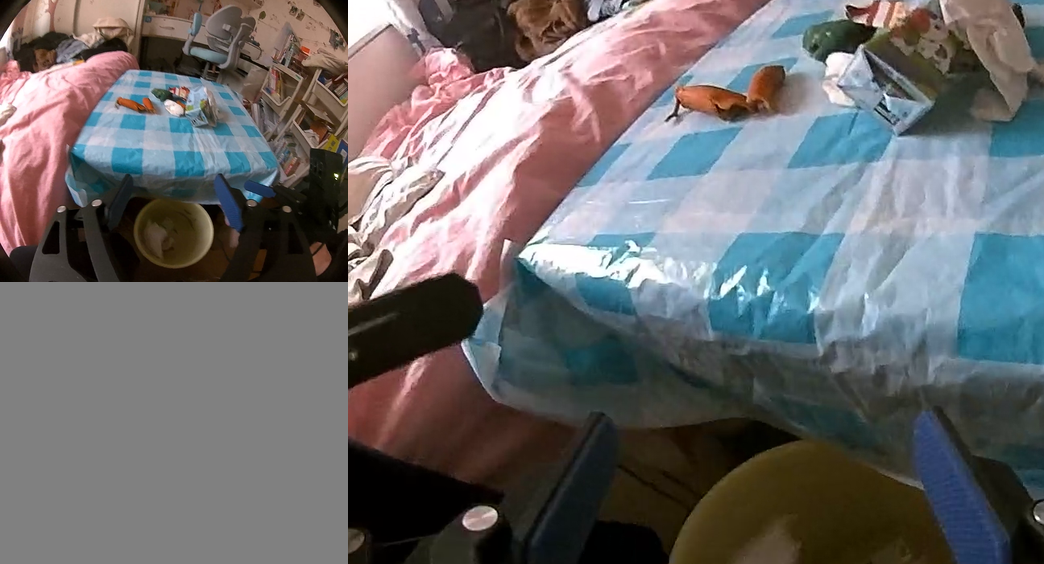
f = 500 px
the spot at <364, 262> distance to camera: 490mm
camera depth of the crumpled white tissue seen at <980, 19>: 192mm
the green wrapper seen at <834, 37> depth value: 318mm
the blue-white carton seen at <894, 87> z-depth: 209mm
